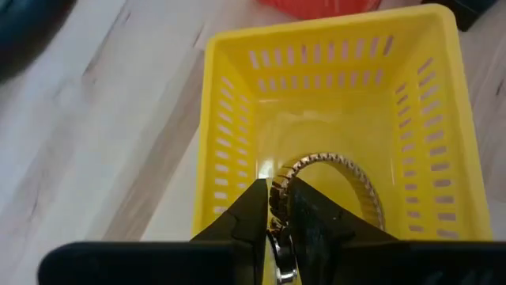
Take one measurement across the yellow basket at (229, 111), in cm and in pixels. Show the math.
True size: about 11.4 cm
Edge pixels: (200, 122), (472, 122)
Size in pixels = 472 - 200 = 272 px
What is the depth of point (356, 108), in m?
0.162
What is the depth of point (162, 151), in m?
0.192
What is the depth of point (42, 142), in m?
0.223
